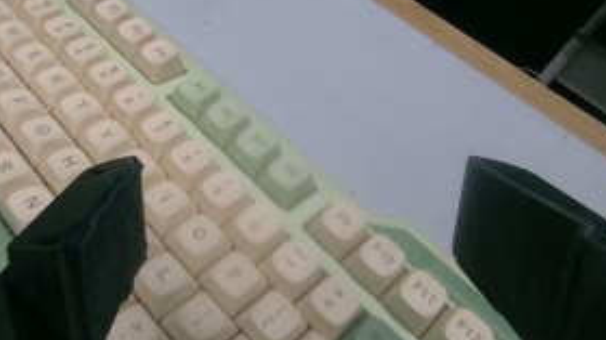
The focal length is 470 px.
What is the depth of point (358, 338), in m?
0.15
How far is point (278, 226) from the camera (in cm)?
17.0
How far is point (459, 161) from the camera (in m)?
0.29
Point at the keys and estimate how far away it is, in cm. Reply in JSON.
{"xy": [198, 239], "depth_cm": 16.3}
